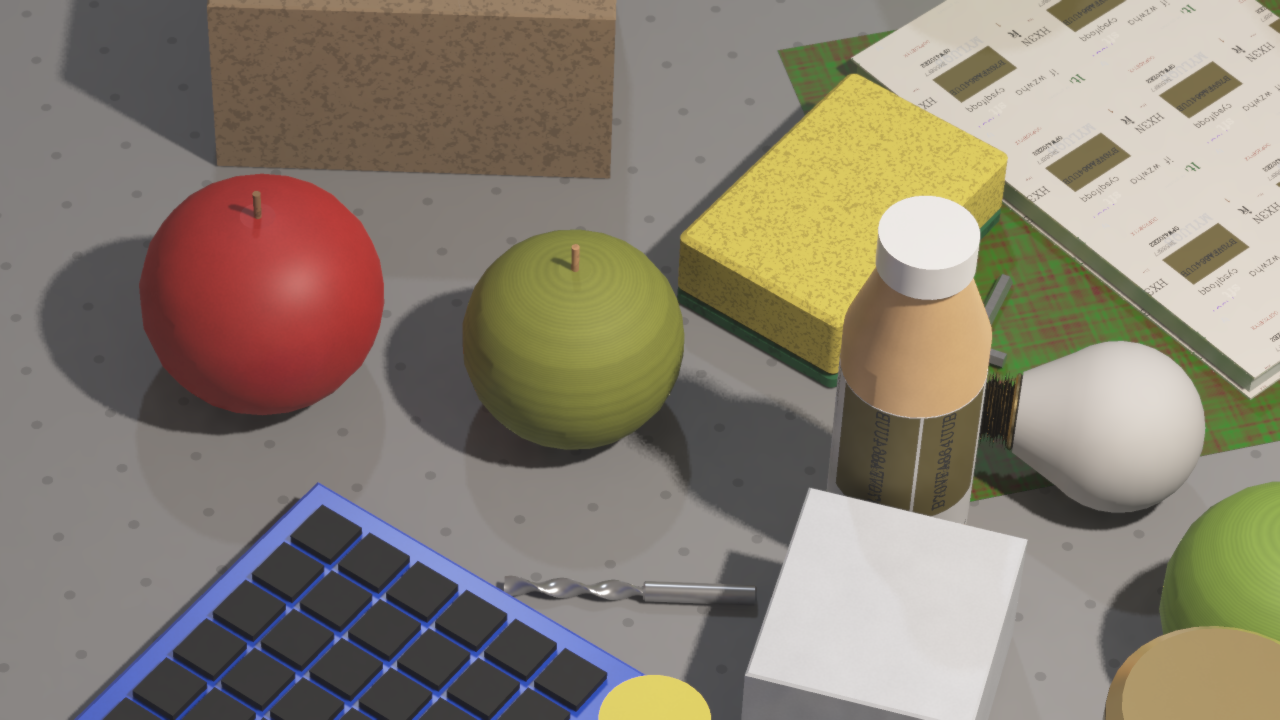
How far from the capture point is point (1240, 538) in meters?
1.242

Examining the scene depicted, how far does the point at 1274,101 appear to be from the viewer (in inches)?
57.10

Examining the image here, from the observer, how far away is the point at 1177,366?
4.326ft

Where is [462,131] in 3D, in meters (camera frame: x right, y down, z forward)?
(-0.060, -0.078, 1.415)

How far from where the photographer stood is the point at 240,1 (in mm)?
1374

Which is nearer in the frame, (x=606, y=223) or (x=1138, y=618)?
(x=1138, y=618)

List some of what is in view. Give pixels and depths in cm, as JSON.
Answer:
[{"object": "bulb", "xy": [1102, 424], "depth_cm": 130.0}]

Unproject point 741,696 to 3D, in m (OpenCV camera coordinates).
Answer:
(0.031, 0.104, 1.284)

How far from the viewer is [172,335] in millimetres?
1315

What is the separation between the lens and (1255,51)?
4.813 ft

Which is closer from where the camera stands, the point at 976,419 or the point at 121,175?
the point at 976,419

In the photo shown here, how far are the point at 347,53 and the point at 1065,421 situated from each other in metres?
0.274

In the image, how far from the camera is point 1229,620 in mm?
1234

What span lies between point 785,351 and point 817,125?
3.31 inches

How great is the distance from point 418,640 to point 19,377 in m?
0.181

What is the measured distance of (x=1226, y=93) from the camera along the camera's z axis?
1.452m

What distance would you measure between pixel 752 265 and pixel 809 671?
0.591 feet

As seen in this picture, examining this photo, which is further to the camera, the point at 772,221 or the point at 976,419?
the point at 772,221
